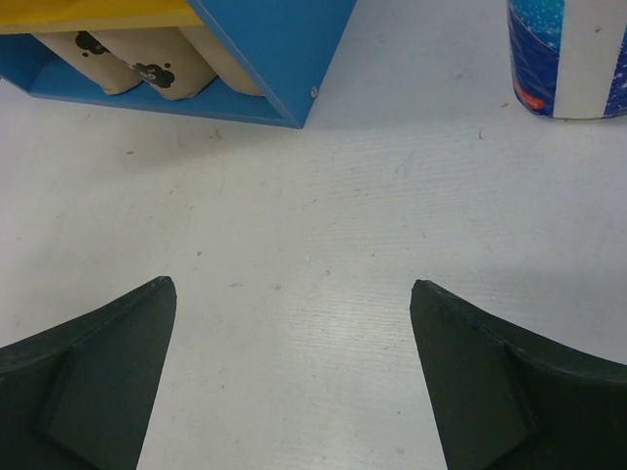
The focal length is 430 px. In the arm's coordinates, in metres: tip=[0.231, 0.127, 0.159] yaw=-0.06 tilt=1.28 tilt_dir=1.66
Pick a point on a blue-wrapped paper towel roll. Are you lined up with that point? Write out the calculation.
Blue-wrapped paper towel roll: pixel (604, 53)
Spot straight below the gripper: (404, 341)
Offset right in the image ≈ 0.137 m
Offset up in the image ≈ 0.134 m
Image right, in the arm's axes = (cos(yaw), sin(yaw)) = (cos(-0.06), sin(-0.06)) = (0.998, -0.060)
Image up, in the arm's axes = (-sin(yaw), cos(yaw)) = (0.060, 0.998)
Move = offset right × image right + offset up × image up = 0.137 × (0.998, -0.060) + 0.134 × (0.060, 0.998) = (0.145, 0.126) m
Target = tip + move = (0.231, 0.127) + (0.145, 0.126) = (0.376, 0.253) m
Length of the move = √(0.145² + 0.126²) = 0.192 m
Lined up (within 0.02 m)? 0.192 ≥ 0.02, so no
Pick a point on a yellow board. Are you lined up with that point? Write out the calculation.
Yellow board: pixel (19, 22)
Spot straight below the gripper: (404, 341)
Offset right in the image ≈ -0.311 m
Offset up in the image ≈ 0.303 m
Image right, in the arm's axes = (cos(yaw), sin(yaw)) = (cos(-0.06), sin(-0.06)) = (0.998, -0.060)
Image up, in the arm's axes = (-sin(yaw), cos(yaw)) = (0.060, 0.998)
Move = offset right × image right + offset up × image up = -0.311 × (0.998, -0.060) + 0.303 × (0.060, 0.998) = (-0.292, 0.321) m
Target = tip + move = (0.231, 0.127) + (-0.292, 0.321) = (-0.061, 0.448) m
Length of the move = √((-0.292)² + 0.321²) = 0.434 m
Lined up (within 0.02 m)? 0.434 ≥ 0.02, so no
